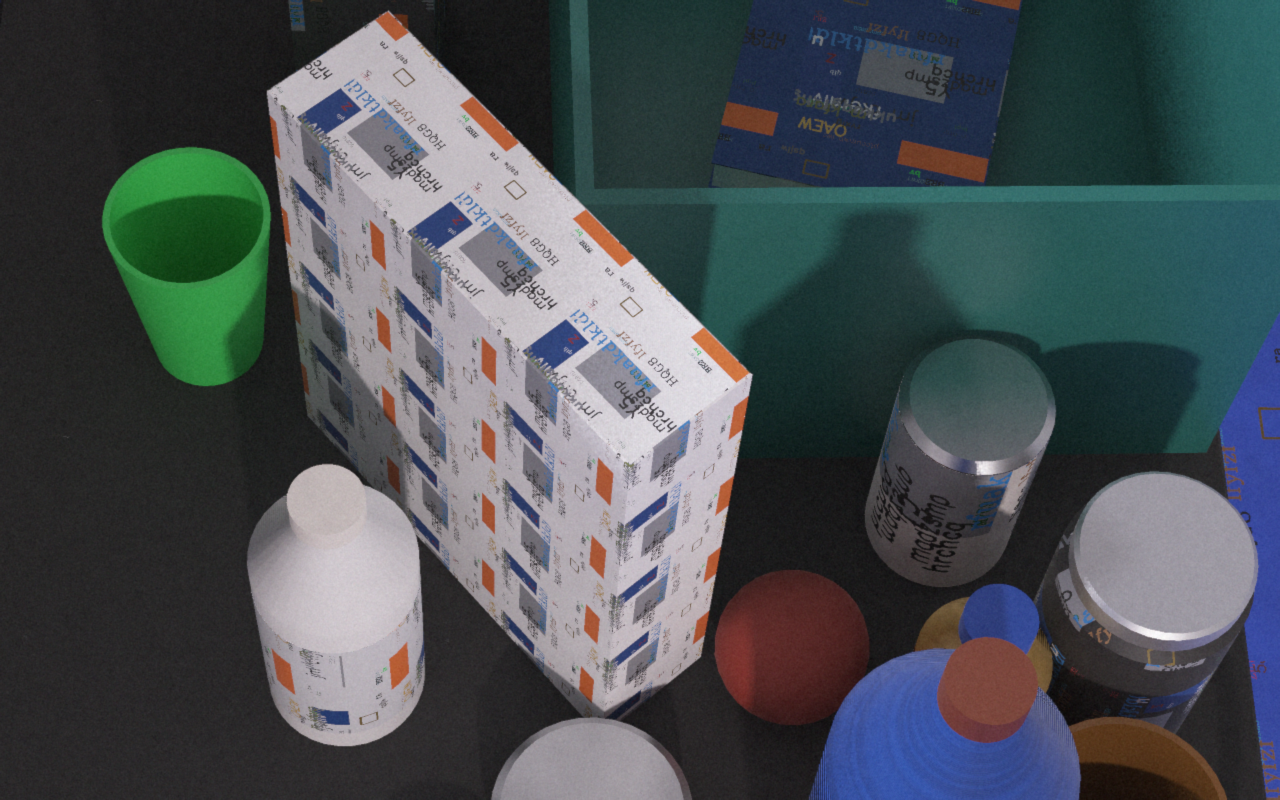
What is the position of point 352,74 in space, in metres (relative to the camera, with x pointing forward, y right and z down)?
(1.008, -0.108, -0.122)

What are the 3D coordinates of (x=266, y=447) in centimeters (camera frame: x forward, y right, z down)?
(122.6, -17.1, 2.2)

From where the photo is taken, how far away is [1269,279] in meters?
1.109

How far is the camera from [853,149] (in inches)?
50.69

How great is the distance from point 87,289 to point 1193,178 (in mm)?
518

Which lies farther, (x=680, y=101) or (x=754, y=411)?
(x=680, y=101)

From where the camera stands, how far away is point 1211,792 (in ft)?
3.494

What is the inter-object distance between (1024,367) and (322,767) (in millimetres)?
345

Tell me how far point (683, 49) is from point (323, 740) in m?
0.402

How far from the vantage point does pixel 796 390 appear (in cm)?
117.9

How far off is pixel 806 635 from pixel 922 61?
1.090 feet

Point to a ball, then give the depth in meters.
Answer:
[791, 647], 1.124 meters

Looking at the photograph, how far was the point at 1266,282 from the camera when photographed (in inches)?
43.76

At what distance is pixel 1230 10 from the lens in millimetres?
1177

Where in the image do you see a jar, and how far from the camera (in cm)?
(1145, 599), 105.0 cm

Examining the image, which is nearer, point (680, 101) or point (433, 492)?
point (433, 492)

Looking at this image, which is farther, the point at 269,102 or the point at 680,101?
the point at 680,101

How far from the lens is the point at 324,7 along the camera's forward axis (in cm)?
117.9

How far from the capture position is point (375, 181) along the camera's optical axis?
98.7cm
